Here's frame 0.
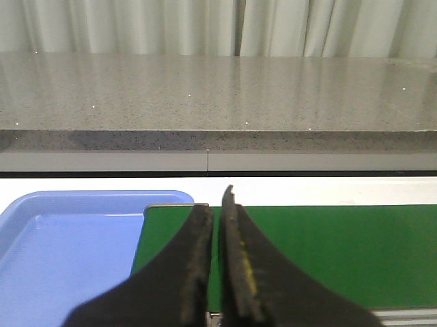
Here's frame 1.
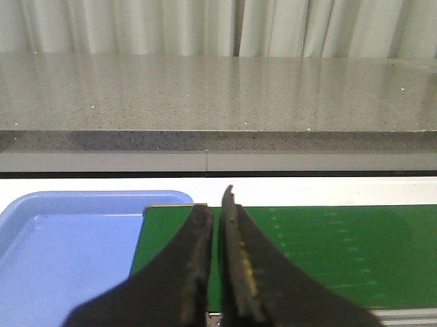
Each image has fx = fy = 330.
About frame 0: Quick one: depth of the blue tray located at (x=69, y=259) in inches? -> 16.9 inches, roughly.
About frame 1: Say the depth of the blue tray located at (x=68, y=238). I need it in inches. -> Its depth is about 18.2 inches.
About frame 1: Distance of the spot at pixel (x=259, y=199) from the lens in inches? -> Roughly 21.9 inches from the viewpoint.
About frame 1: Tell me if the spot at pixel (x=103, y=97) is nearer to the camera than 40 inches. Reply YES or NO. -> YES
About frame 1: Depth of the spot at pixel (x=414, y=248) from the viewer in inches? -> Estimated at 14.2 inches.
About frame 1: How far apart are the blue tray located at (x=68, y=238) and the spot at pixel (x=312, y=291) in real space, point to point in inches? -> Close to 18.4 inches.
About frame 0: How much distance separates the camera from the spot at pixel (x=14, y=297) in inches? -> Its depth is about 14.7 inches.
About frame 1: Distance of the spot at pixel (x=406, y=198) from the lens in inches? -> Estimated at 22.2 inches.
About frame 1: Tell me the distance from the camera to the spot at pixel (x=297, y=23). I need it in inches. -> 41.6 inches, roughly.
